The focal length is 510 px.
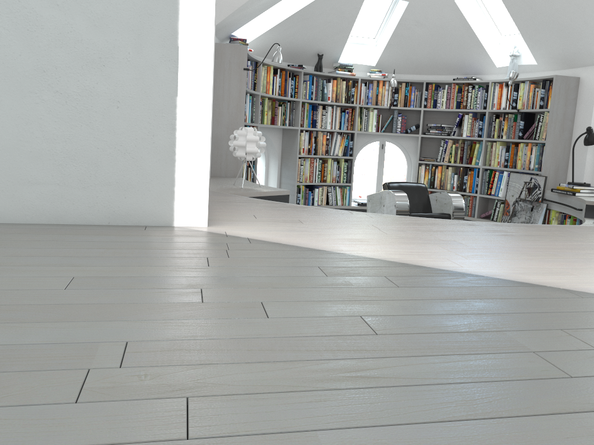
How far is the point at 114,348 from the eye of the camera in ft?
3.68

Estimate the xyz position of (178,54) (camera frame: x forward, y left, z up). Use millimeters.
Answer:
(2435, 562, 725)

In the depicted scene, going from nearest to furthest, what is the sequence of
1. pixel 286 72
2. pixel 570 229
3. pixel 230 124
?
pixel 570 229 → pixel 230 124 → pixel 286 72

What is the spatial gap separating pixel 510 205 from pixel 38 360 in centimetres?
649

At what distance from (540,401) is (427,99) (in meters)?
6.81

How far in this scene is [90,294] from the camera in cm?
147

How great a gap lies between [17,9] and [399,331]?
2135 millimetres

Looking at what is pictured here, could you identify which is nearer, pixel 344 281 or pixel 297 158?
pixel 344 281

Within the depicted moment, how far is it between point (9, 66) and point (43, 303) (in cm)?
141

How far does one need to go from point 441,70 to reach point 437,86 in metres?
0.35

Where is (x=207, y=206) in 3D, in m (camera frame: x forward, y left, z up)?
(2.57, 0.45, 0.00)

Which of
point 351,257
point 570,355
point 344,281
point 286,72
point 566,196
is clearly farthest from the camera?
point 286,72

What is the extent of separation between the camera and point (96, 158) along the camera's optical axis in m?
2.43

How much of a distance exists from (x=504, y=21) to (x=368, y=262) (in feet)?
65.5

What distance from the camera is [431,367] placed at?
1123 millimetres

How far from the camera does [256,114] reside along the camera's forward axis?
6.31m

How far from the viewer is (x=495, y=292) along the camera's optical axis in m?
1.72

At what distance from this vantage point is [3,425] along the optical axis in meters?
0.82

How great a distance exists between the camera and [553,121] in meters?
6.15

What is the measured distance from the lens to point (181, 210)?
255 cm

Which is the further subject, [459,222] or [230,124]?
[230,124]

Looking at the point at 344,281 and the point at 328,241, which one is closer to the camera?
the point at 344,281

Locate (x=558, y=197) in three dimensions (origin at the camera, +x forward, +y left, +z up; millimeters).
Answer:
(5936, -3017, 113)
